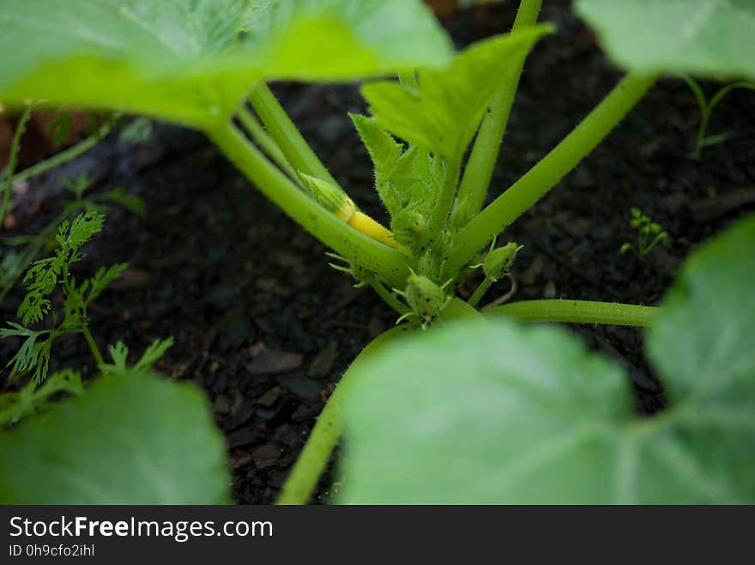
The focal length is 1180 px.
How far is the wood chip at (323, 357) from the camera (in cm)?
71.9
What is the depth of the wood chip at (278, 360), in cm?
72.5
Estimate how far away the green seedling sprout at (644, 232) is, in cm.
74.7
